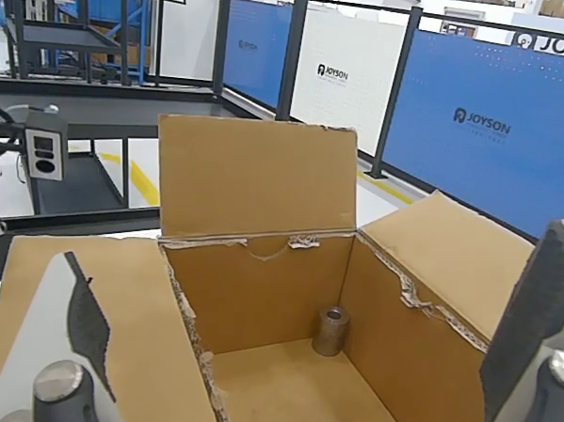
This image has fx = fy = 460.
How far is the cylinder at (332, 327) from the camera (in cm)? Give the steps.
Physical size ≈ 6.1 cm
Opposite edges: (326, 356), (337, 306)
Size in pixels = √((337 − 326)² + (356 − 306)²) = 51 px
Depth = focal length × physical size / size in pixels = 460 × 6.1 / 51 = 55.0 cm
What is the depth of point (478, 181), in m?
2.744
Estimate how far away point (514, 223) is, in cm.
260.4
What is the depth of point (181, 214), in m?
0.450
